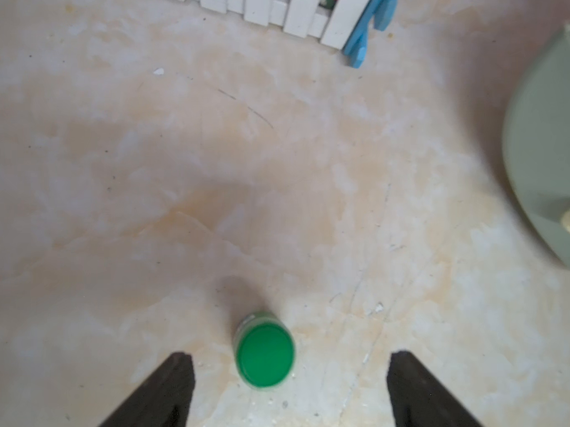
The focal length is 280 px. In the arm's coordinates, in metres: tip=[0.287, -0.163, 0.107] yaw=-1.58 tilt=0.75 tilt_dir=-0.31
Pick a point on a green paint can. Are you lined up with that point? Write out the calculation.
Green paint can: at (263, 339)
Spot straight below the gripper: (259, 337)
Error right in the image ~ 0.001 m
Error up in the image ~ -0.001 m
Image right, in the arm's axes = (cos(yaw), sin(yaw)) = (cos(-1.58), sin(-1.58)) = (-0.009, -1.000)
Image up, in the arm's axes = (-sin(yaw), cos(yaw)) = (1.000, -0.009)
Move = error right * image right + error up * image up = 0.001 * (-0.009, -1.000) + (-0.001) * (1.000, -0.009) = (-0.001, -0.001) m
Goal = tip + move = (0.287, -0.163) + (-0.001, -0.001) = (0.286, -0.164) m
Distance to move = sqrt((-0.001)**2 + (-0.001)**2) = 0.001 m
Lined up (within 0.02 m)? 0.001 < 0.02, so yes
